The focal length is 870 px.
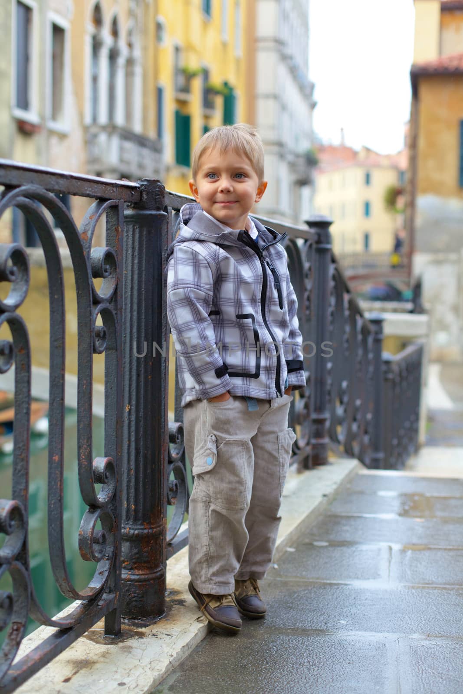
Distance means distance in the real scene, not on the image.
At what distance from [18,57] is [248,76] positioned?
16852mm

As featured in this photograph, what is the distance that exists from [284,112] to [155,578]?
3274 cm

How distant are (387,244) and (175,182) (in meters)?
58.1

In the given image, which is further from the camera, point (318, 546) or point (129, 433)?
point (318, 546)

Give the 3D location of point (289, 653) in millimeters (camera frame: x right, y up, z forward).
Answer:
(146, -776, 2215)

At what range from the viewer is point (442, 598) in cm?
265

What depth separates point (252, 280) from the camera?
7.41 ft

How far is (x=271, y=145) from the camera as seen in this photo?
104ft

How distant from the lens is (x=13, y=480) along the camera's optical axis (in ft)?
5.49

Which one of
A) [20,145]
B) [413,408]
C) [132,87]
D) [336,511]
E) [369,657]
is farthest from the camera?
[132,87]

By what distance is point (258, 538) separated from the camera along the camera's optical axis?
2461mm

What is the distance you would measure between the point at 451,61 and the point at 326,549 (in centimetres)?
2251

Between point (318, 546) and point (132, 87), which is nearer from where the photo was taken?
point (318, 546)

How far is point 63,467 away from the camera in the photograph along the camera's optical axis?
72.1 inches

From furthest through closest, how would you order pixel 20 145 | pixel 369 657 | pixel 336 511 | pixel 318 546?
1. pixel 20 145
2. pixel 336 511
3. pixel 318 546
4. pixel 369 657

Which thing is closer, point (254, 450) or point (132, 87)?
point (254, 450)

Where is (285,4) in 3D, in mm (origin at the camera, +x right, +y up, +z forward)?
(2084, 13159, 33594)

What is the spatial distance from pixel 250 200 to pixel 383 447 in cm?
482

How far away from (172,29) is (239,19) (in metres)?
8.12

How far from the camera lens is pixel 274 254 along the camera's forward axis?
2412 mm

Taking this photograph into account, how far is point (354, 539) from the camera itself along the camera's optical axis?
3.35 m

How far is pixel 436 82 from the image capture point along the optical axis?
23359mm

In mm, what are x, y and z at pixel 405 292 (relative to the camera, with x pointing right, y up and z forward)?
(4825, 1522, 24250)
